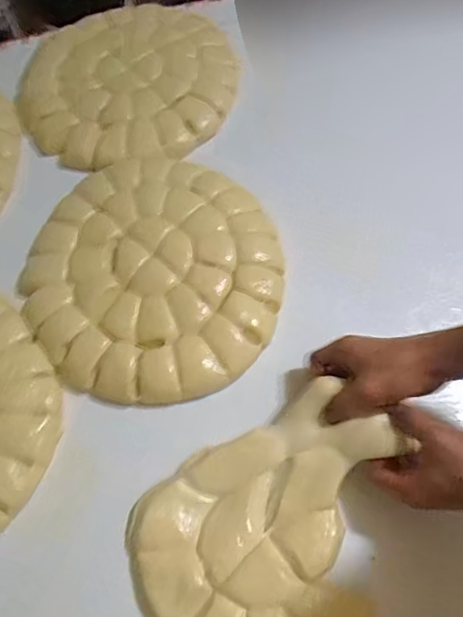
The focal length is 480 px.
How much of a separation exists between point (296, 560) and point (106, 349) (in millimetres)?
295

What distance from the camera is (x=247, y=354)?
0.54m

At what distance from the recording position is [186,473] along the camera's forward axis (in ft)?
1.67

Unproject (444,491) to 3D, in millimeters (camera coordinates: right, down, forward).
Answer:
(181, 156, 405)

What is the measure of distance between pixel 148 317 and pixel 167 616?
0.30m

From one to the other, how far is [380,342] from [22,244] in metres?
0.49

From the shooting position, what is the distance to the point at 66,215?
0.62m

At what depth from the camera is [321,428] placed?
0.49 meters

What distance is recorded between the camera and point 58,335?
22.10 inches

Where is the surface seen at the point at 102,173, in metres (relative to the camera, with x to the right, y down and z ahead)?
(-0.176, -0.184, 0.653)

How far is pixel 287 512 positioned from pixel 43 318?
352 millimetres

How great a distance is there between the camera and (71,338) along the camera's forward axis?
0.56m

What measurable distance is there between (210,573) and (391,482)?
193mm

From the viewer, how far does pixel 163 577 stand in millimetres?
458

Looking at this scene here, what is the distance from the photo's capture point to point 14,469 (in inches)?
19.76

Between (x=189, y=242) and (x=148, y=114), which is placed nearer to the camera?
(x=189, y=242)

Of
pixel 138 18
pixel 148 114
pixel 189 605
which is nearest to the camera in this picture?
pixel 189 605

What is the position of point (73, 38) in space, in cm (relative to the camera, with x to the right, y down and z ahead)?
(-25.1, -43.0, 75.8)

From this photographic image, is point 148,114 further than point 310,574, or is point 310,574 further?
point 148,114

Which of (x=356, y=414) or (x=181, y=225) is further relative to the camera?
(x=181, y=225)

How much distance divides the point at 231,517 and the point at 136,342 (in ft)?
0.70

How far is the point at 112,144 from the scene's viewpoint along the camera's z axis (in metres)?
0.67

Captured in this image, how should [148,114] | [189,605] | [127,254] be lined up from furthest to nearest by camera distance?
[148,114]
[127,254]
[189,605]
